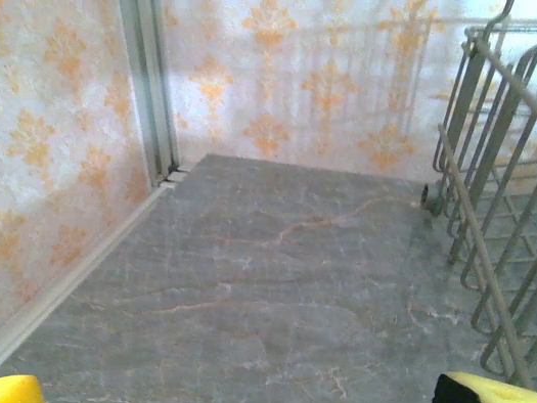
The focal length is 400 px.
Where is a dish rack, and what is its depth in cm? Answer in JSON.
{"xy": [518, 184], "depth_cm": 43.1}
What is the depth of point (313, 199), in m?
0.441
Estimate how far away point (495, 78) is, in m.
0.386
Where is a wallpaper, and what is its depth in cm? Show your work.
Position in the image: (333, 84)
Edge pixels: (170, 90), (450, 90)
Apparent size = 450 - 170 = 280 px
True size ≈ 32.3 cm
Distance = focal length × true size / apparent size = 400 × 32.3 / 280 = 46.1 cm
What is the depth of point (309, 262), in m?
0.357
